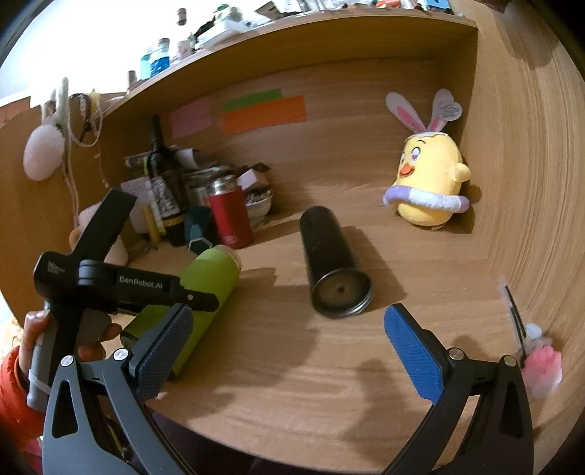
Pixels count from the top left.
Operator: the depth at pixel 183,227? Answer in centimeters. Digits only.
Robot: 44.7
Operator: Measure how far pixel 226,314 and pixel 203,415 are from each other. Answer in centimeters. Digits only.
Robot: 13.1
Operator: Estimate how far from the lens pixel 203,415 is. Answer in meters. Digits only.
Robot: 0.135
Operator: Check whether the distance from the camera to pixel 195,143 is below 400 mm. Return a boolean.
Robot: false
